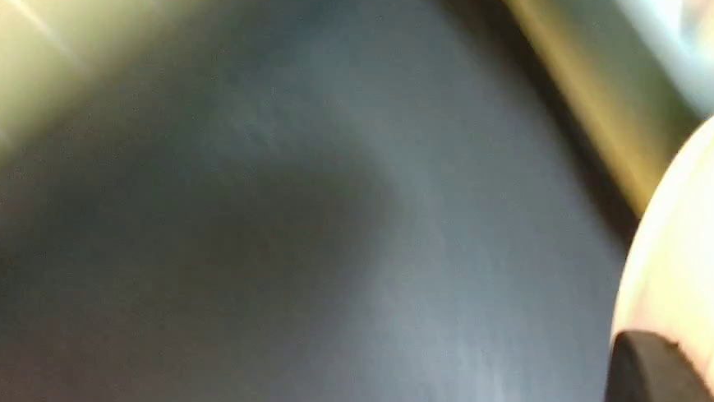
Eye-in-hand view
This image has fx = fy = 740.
- the spot at pixel x=101, y=47 distance to camera: 30.0 centimeters
- lens-to-spot at pixel x=238, y=242 distance: 31.9 centimeters
- estimated depth of the spot at pixel x=359, y=196: 33.5 centimeters
- the spot at pixel x=417, y=173 to the spot at pixel x=238, y=242 straight line: 8.7 centimeters
